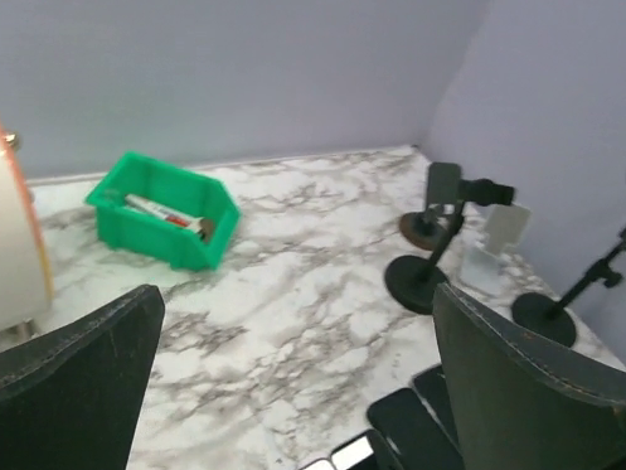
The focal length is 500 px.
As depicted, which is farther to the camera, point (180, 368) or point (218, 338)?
point (218, 338)

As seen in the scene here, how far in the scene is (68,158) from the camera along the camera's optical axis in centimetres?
73.5

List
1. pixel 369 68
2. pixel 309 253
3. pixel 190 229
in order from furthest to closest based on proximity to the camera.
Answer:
pixel 369 68
pixel 309 253
pixel 190 229

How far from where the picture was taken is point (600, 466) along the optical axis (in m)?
0.062

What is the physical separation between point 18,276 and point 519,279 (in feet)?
2.493

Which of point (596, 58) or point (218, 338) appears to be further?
point (596, 58)

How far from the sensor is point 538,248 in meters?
0.921

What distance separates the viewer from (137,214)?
62.3cm

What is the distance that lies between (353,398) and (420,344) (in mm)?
144

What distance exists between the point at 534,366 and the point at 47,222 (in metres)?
0.717

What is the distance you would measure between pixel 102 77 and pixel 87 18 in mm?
83

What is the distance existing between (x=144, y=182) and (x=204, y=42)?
21.9 cm

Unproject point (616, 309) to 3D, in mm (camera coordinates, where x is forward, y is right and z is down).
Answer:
(815, 510, 125)

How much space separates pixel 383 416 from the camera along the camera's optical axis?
0.592 metres

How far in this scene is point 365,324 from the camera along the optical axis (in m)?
0.698

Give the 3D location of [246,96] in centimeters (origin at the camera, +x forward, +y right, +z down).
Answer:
(80.9, -10.9, -22.7)

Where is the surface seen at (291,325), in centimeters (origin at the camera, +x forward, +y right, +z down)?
(66.4, -2.8, 12.1)

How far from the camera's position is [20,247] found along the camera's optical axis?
1.375ft

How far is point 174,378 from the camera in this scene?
56.7 cm

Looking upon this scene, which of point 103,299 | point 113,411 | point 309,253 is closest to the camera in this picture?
point 113,411

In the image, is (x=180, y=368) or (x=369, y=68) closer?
(x=180, y=368)

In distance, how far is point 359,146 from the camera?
40.79 inches
